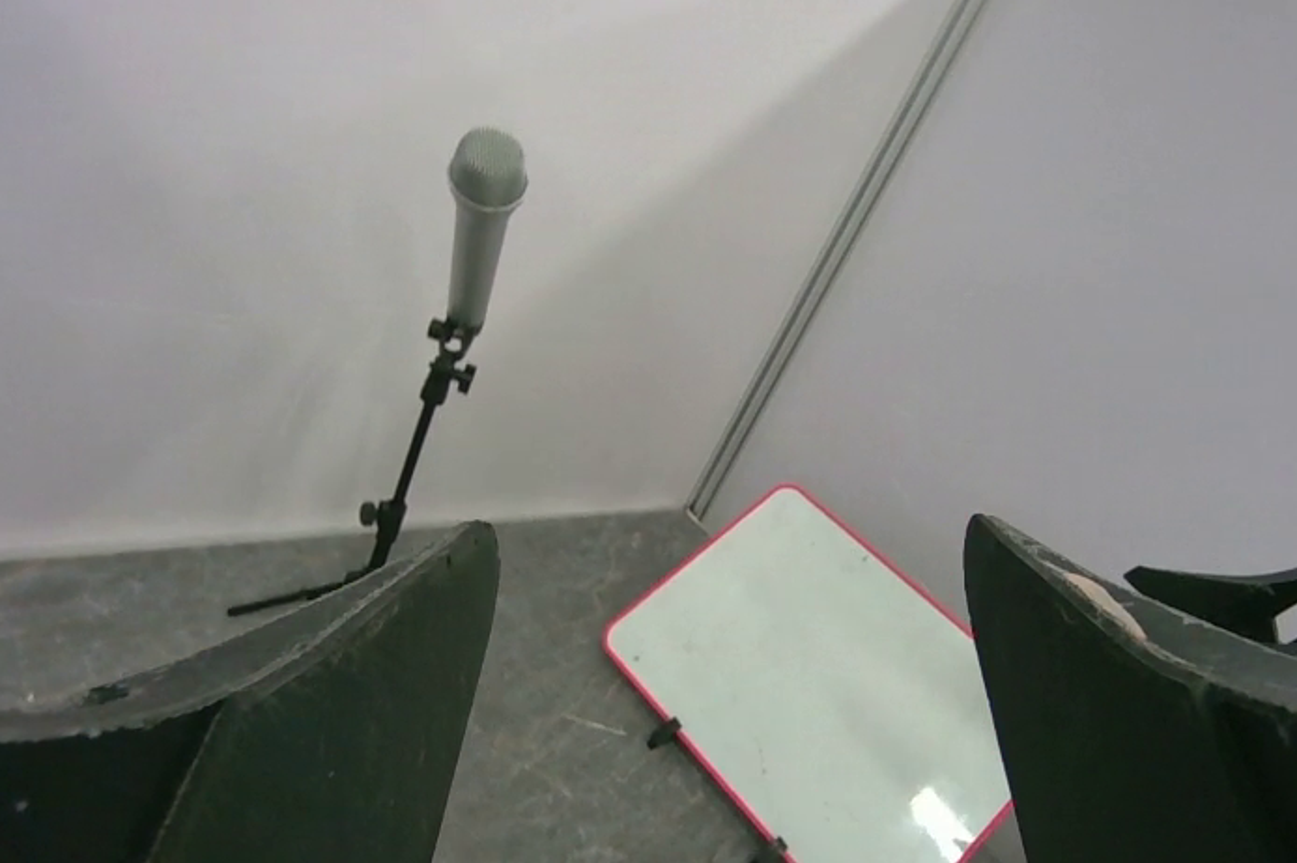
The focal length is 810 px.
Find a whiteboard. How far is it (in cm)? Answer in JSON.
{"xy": [804, 662], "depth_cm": 85.9}
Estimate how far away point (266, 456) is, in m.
0.795
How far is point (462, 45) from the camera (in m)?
0.685
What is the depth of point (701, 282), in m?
1.023
